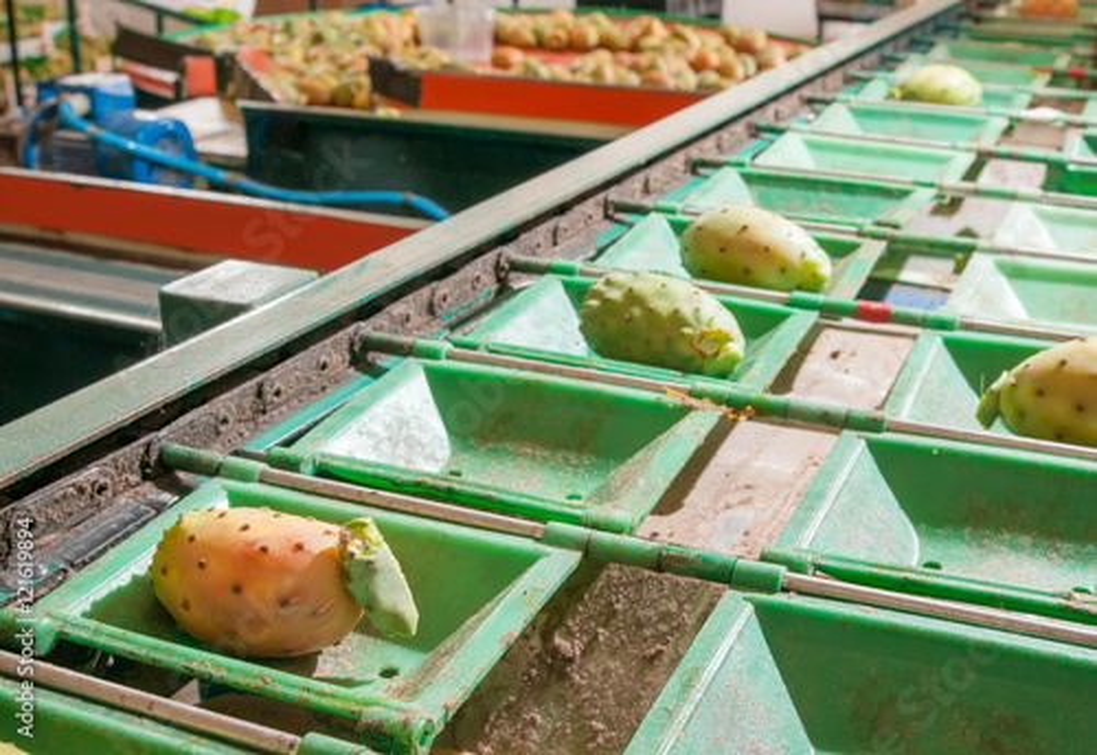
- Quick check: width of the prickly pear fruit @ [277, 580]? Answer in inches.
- 1.7in.
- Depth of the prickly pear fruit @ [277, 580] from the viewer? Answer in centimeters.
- 52.3cm.
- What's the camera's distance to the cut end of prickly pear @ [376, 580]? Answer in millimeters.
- 520mm.
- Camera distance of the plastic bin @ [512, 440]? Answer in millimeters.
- 684mm.
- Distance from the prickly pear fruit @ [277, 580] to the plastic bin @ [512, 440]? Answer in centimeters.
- 17.8cm.
